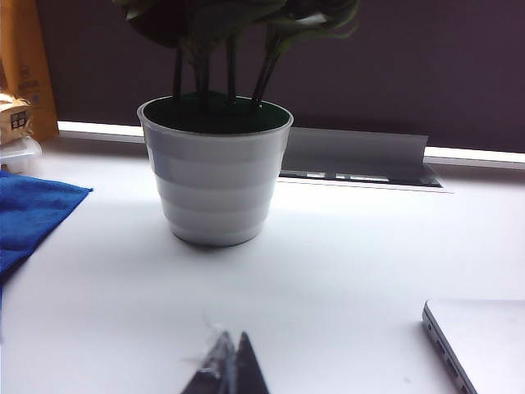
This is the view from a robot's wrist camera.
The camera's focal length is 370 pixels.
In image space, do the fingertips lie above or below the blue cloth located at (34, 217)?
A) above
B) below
B
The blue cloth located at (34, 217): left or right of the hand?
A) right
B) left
B
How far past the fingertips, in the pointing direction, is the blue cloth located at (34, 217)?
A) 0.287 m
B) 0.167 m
A
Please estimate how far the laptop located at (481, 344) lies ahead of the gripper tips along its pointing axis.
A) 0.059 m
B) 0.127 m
B
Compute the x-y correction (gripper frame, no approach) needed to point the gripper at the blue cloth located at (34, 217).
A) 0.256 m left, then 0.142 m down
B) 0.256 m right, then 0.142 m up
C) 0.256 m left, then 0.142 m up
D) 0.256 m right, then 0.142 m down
A
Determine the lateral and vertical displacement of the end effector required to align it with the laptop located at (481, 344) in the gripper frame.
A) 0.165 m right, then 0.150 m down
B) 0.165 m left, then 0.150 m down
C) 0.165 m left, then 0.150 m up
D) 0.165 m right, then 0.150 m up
A
